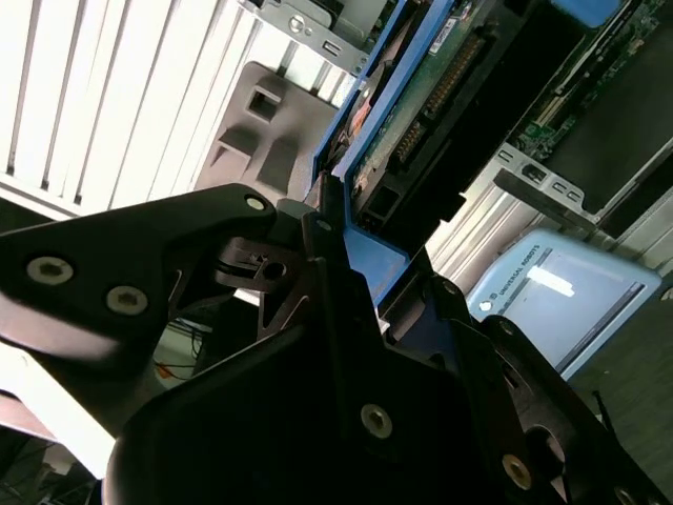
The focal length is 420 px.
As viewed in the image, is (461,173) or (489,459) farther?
(461,173)

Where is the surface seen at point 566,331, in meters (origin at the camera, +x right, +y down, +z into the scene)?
(0.325, 0.117, 0.582)

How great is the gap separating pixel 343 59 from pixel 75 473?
2.425 meters

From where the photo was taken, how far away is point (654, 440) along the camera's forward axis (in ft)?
6.742

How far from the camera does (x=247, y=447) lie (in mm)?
61

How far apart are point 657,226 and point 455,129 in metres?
0.558

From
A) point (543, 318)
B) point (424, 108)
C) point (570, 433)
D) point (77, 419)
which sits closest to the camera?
point (77, 419)

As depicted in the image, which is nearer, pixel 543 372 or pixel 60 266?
pixel 60 266

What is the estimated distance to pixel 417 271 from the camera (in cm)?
14.1

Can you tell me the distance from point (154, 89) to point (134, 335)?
0.454m

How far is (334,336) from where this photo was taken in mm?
80

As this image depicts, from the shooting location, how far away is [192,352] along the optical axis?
1546 millimetres

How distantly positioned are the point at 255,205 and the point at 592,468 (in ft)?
0.327

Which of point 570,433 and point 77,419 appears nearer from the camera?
point 77,419

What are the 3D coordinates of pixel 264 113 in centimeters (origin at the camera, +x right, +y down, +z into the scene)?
(-7.2, -13.8, 42.3)

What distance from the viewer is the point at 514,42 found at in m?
0.111

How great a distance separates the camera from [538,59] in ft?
0.366

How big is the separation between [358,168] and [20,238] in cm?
11.1

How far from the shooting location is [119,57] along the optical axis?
0.430 metres

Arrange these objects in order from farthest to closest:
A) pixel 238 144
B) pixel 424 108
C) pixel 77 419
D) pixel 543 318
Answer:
pixel 543 318, pixel 238 144, pixel 424 108, pixel 77 419

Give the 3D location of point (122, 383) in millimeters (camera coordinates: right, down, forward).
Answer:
(-36, 22, 69)

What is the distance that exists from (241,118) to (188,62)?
76mm

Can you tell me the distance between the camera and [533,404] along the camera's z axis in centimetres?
10.7
